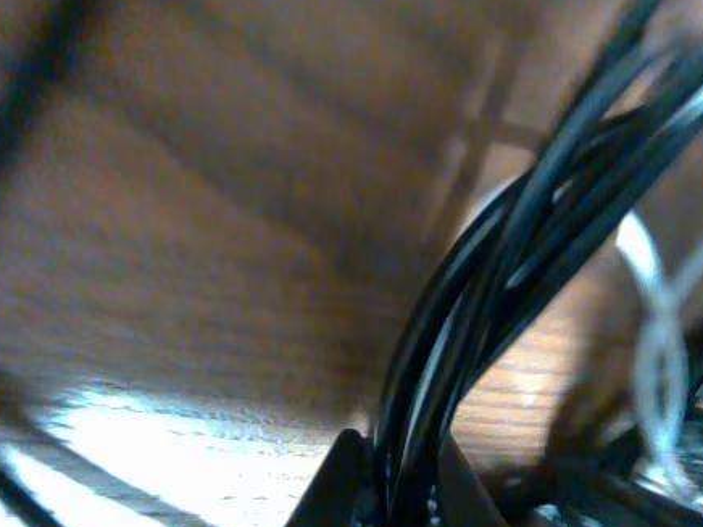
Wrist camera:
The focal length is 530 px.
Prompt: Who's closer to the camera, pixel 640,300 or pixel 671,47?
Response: pixel 671,47

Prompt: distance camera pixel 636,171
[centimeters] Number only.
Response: 10.3

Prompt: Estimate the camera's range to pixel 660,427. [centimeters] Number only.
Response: 14.2

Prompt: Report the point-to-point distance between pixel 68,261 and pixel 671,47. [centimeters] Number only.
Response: 11.1

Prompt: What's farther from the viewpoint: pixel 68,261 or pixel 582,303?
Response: pixel 582,303

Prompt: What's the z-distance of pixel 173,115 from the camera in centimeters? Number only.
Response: 7.0

